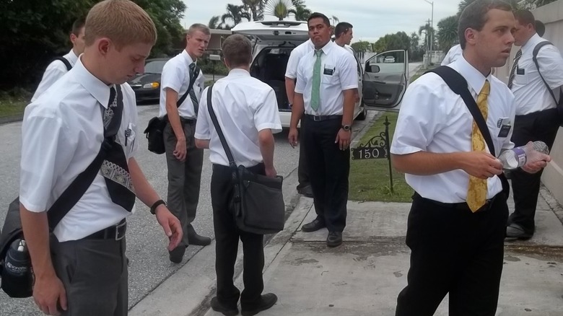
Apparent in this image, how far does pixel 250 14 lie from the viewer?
5344cm

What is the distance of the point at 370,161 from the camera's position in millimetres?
9203

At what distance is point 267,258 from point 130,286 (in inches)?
47.1

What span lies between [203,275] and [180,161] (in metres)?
1.00

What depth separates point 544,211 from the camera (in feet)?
19.6

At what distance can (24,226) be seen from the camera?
1973 millimetres

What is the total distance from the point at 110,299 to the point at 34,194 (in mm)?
532

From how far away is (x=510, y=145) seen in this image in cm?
288

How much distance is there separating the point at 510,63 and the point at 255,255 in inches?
301

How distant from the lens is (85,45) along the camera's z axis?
212 centimetres

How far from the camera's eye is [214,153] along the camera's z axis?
3.95 meters

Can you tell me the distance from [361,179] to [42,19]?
1735cm

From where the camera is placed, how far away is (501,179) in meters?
2.86

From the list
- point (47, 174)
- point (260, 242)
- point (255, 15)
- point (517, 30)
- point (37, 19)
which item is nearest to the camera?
point (47, 174)

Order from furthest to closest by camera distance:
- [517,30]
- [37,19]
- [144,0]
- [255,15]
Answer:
[255,15] > [144,0] > [37,19] > [517,30]

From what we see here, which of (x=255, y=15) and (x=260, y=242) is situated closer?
(x=260, y=242)

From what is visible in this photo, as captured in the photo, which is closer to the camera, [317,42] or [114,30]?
[114,30]

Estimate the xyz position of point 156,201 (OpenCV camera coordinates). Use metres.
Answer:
(-0.57, 0.20, 2.59)

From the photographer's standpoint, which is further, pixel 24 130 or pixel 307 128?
pixel 307 128

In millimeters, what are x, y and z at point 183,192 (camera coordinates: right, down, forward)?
(-877, 307, 5117)

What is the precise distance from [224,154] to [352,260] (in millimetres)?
1678

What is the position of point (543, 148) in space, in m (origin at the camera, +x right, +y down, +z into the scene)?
(1.27, -0.04, 2.77)

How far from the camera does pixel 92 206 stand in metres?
2.12
